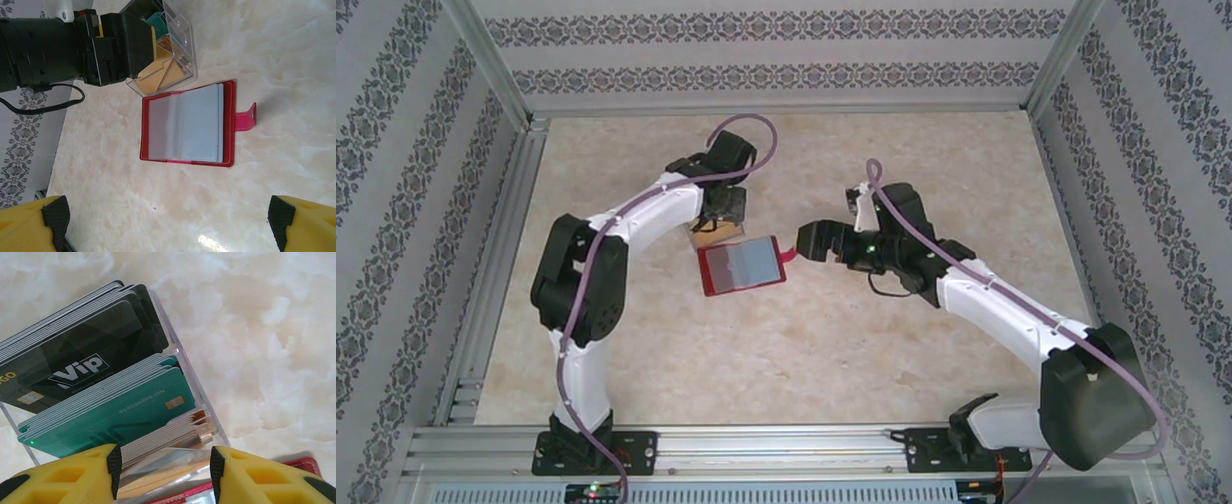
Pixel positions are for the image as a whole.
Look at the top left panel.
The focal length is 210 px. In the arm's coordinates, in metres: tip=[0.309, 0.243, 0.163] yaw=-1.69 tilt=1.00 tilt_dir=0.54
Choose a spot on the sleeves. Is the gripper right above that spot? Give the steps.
Sleeves: at (183, 123)
Spot straight below the gripper: (276, 194)
Gap right in the image ≈ -0.102 m
Gap up in the image ≈ 0.092 m
Image right, in the arm's axes = (cos(yaw), sin(yaw)) = (cos(-1.69), sin(-1.69)) = (-0.119, -0.993)
Image up, in the arm's axes = (-sin(yaw), cos(yaw)) = (0.993, -0.119)
Move = gap right × image right + gap up × image up = -0.102 × (-0.119, -0.993) + 0.092 × (0.993, -0.119) = (0.103, 0.090) m
Goal = tip + move = (0.309, 0.243) + (0.103, 0.090) = (0.412, 0.333) m
Length of the move = √(0.103² + 0.090²) = 0.137 m
Lined up (within 0.02 m)? 0.137 ≥ 0.02, so no
